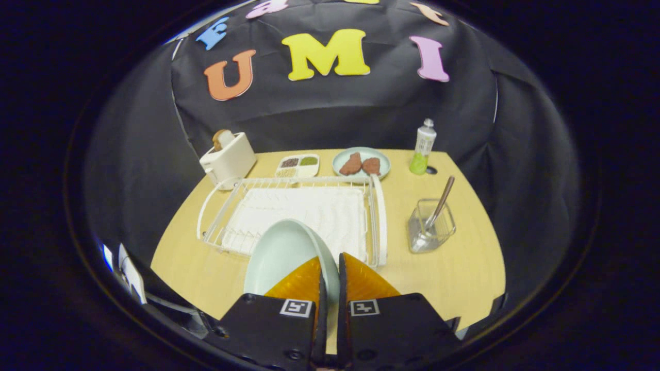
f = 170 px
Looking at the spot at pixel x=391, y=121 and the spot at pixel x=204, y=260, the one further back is the spot at pixel x=391, y=121.
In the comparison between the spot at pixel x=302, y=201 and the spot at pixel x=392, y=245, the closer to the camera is the spot at pixel x=392, y=245.
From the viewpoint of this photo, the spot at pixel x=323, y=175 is 22 inches away.
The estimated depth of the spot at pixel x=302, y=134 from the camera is 30 inches.
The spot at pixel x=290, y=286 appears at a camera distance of 3 inches.
